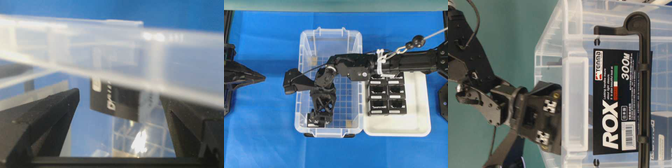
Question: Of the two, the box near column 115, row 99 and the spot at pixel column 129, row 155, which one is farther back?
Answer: the spot at pixel column 129, row 155

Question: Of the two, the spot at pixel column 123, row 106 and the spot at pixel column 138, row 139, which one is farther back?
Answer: the spot at pixel column 138, row 139

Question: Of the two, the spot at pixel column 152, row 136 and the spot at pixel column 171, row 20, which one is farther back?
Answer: the spot at pixel column 152, row 136

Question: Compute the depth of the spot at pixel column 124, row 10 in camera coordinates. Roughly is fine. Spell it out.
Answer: twenty-one centimetres

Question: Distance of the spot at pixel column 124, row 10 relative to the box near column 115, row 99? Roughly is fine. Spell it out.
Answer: nine centimetres

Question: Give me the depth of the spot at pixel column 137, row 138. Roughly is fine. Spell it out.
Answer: twenty-four centimetres

